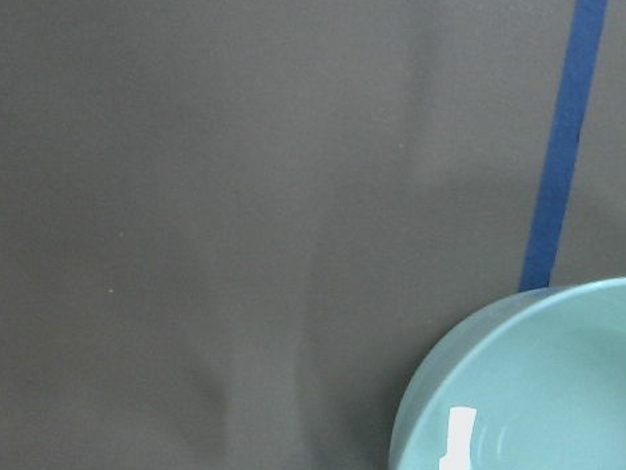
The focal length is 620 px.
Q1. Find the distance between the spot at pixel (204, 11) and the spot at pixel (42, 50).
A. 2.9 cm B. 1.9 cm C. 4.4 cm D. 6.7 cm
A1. C

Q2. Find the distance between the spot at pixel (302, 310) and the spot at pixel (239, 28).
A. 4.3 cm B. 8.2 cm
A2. B

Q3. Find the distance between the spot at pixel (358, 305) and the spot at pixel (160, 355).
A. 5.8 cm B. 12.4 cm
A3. A

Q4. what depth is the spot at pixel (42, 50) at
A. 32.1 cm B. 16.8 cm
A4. B

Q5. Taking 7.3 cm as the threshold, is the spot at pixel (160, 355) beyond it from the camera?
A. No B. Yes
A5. B

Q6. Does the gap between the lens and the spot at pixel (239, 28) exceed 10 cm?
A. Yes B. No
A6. A

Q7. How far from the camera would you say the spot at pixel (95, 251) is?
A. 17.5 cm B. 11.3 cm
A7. A

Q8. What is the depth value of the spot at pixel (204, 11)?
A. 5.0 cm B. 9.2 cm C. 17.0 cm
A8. C

